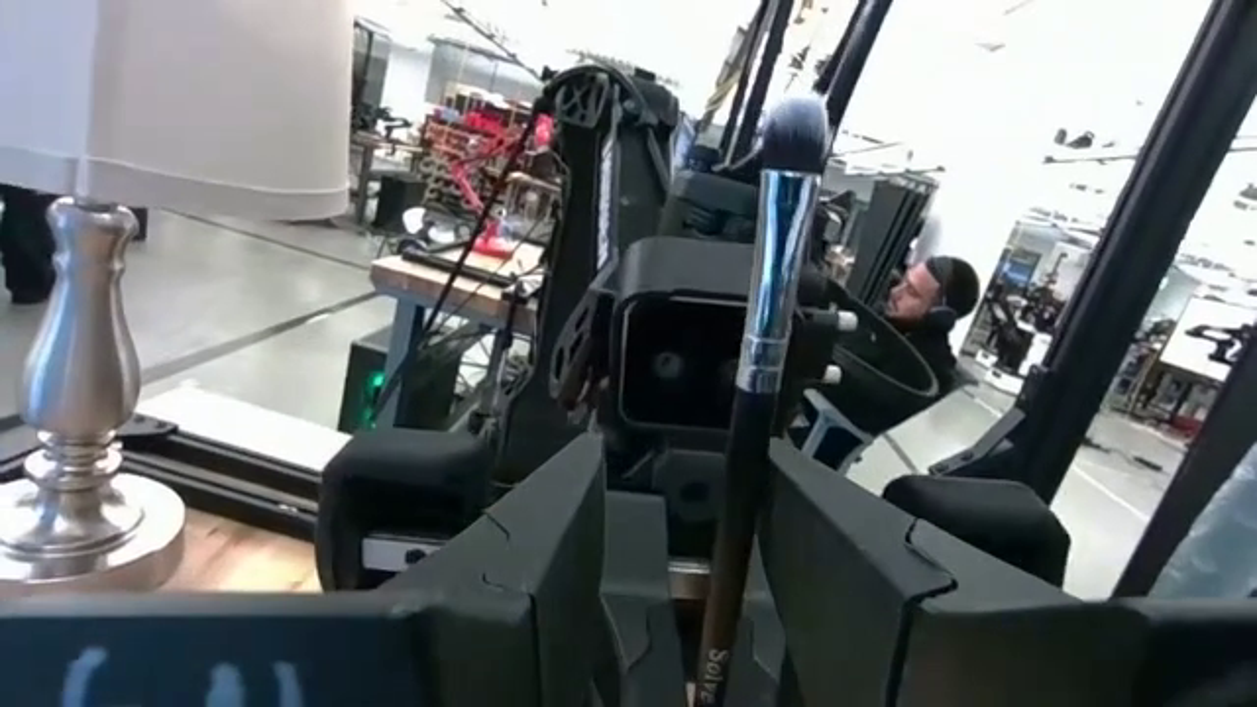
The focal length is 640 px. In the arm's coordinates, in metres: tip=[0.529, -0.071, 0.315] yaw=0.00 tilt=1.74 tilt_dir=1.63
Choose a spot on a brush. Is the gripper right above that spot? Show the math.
Brush: pixel (757, 354)
Going straight down, the gripper lands at: (618, 686)
Error right in the picture ~ 0.002 m
Error up in the picture ~ -0.014 m (as if seen from straight overhead; perspective puts the point's pixel above the landing spot)
Picture right, in the arm's axes = (cos(yaw), sin(yaw)) = (cos(0.00), sin(0.00)) = (1.000, 0.000)
Picture up, in the arm's axes = (-sin(yaw), cos(yaw)) = (0.000, 1.000)
Move = error right * picture right + error up * picture up = 0.002 * (1.000, 0.000) + (-0.014) * (0.000, 1.000) = (0.002, -0.014) m
New position = tip + move = (0.529, -0.071) + (0.002, -0.014) = (0.531, -0.085) m
Length of the move = sqrt(0.002**2 + (-0.014)**2) = 0.014 m
Lined up (within 0.02 m)? 0.014 < 0.02, so yes
